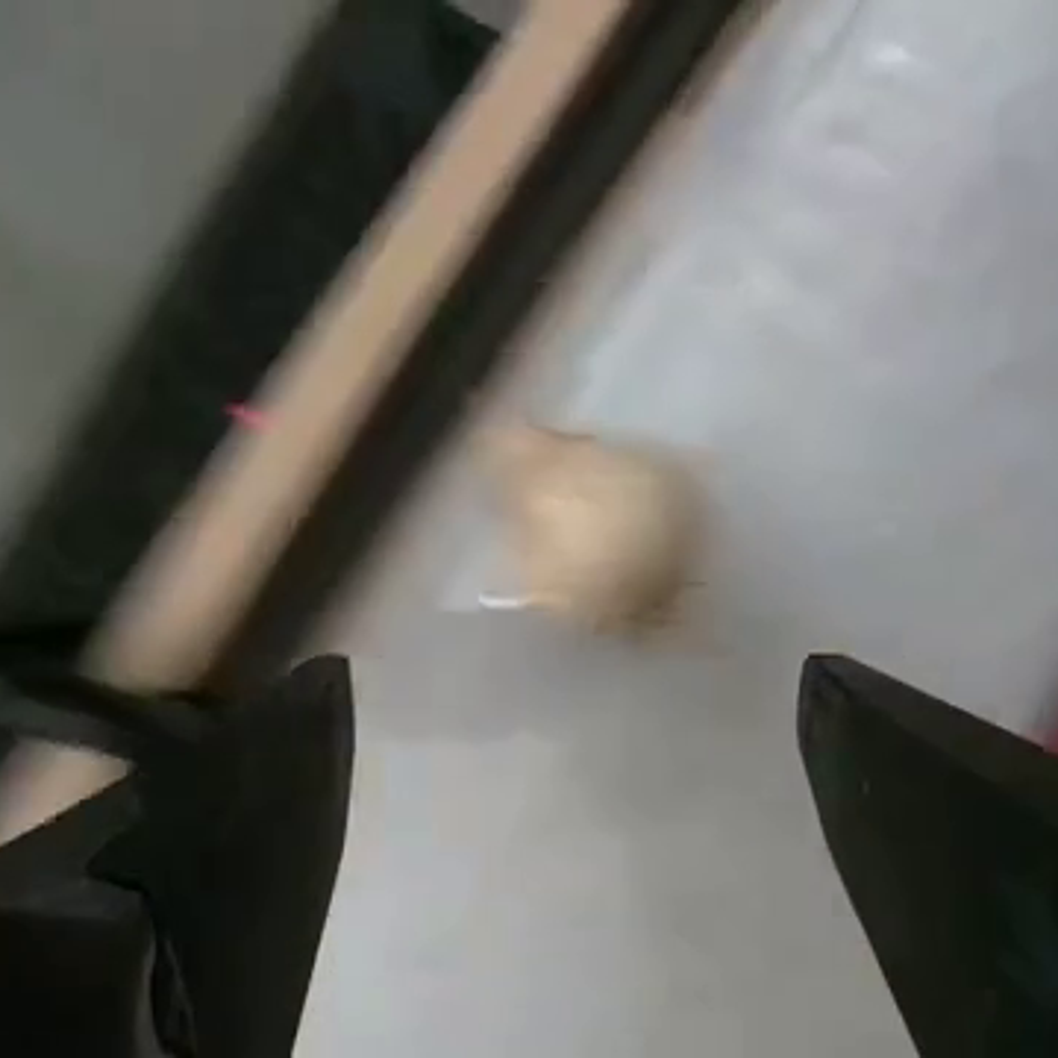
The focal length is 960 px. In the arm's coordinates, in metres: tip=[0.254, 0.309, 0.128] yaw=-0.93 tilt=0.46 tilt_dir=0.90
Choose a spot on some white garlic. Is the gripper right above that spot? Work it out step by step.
White garlic: at (595, 524)
Where the gripper would land: (596, 666)
Gap right in the image ≈ 0.000 m
Gap up in the image ≈ 0.029 m
Image right, in the arm's axes = (cos(yaw), sin(yaw)) = (cos(-0.93), sin(-0.93)) = (0.598, -0.802)
Image up, in the arm's axes = (-sin(yaw), cos(yaw)) = (0.802, 0.598)
Move = gap right × image right + gap up × image up = 0.000 × (0.598, -0.802) + 0.029 × (0.802, 0.598) = (0.023, 0.017) m
Target = tip + move = (0.254, 0.309) + (0.023, 0.017) = (0.277, 0.326) m
Length of the move = √(0.023² + 0.017²) = 0.029 m
Lined up (within 0.02 m)? 0.029 ≥ 0.02, so no
